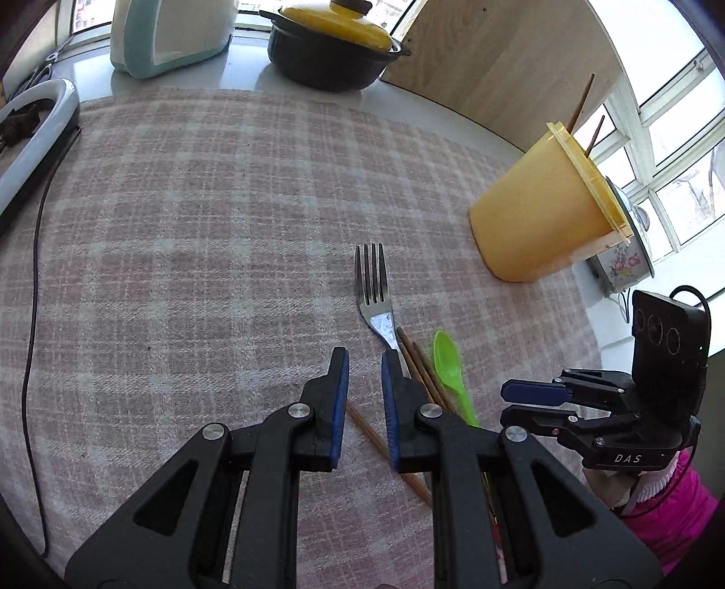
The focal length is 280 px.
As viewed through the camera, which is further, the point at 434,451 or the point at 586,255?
the point at 586,255

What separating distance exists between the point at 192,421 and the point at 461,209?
0.970 ft

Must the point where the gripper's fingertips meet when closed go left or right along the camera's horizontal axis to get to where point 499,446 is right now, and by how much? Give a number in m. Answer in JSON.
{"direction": "right", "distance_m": 0.039}

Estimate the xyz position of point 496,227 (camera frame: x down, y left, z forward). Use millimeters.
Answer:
(-56, -127, 240)

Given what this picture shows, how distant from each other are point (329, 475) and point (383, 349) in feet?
0.280

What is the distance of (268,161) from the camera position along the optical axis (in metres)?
0.191

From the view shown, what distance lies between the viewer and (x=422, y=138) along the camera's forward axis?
1.015ft

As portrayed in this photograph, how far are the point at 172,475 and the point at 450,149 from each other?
40.4cm

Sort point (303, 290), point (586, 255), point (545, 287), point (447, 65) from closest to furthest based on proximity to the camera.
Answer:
point (303, 290) < point (586, 255) < point (545, 287) < point (447, 65)

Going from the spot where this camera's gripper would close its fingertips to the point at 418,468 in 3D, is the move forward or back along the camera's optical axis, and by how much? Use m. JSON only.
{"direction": "back", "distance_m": 0.065}

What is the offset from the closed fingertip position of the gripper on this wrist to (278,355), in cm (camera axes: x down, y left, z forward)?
(0.3, 4.6, 1.3)

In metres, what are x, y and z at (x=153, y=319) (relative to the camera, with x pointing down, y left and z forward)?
(0.017, 0.112, 0.118)

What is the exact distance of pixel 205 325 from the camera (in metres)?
0.131

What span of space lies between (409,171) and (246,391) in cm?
24.3

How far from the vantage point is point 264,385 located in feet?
0.439

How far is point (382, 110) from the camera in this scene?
0.304 m

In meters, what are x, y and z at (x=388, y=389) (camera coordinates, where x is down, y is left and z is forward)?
(0.037, -0.009, 0.096)

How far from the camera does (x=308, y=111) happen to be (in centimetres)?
23.7

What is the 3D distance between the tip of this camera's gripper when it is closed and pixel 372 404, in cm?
4.4

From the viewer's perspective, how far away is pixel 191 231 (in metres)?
0.145

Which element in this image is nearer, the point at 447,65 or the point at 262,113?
the point at 262,113

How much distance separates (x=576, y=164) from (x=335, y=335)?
213mm

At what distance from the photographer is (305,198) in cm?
19.3

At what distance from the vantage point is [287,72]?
24.3 centimetres

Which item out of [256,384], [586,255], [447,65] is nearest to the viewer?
[256,384]

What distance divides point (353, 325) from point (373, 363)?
0.026 metres
